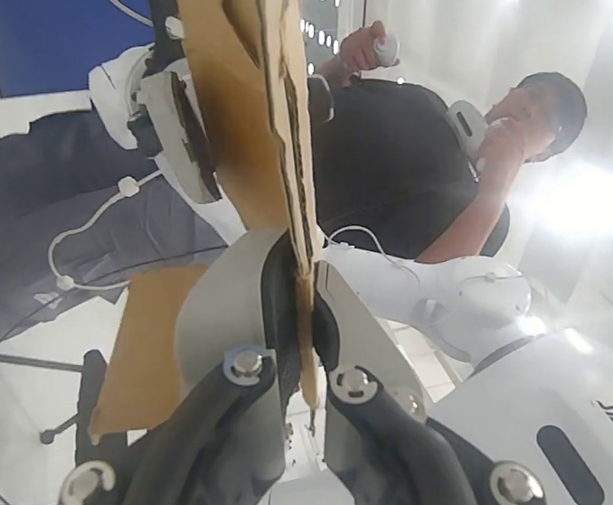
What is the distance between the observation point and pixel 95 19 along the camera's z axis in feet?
1.719

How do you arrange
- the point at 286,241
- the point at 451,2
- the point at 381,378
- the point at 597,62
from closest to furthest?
the point at 381,378 < the point at 286,241 < the point at 597,62 < the point at 451,2

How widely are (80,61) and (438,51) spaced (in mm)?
6240

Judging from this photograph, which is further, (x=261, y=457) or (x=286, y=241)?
(x=286, y=241)

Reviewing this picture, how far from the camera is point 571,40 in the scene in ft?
14.453

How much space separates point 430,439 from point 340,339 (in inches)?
1.28

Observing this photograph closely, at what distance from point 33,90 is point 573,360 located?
2.252 ft

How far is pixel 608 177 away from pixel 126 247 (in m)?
5.099

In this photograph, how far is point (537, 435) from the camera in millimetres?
372

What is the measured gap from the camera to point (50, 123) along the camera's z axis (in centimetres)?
91.5

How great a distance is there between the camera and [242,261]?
11.4 cm

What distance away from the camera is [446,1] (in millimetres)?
5621

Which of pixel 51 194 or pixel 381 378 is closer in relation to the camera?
pixel 381 378

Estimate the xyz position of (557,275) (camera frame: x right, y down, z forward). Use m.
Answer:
(2.883, 0.269, 4.918)

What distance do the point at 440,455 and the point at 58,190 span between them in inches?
37.82

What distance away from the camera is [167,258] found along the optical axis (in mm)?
810

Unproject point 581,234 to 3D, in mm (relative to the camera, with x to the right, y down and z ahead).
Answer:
(2997, -198, 4661)

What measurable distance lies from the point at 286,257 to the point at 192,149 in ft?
0.321

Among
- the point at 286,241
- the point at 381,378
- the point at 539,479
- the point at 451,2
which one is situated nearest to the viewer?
the point at 381,378

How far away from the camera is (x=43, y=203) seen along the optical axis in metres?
0.852

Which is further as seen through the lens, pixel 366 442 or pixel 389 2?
pixel 389 2

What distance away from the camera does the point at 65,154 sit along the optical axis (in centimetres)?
87.5

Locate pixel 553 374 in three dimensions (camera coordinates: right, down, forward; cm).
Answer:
(24.1, 11.9, 41.2)
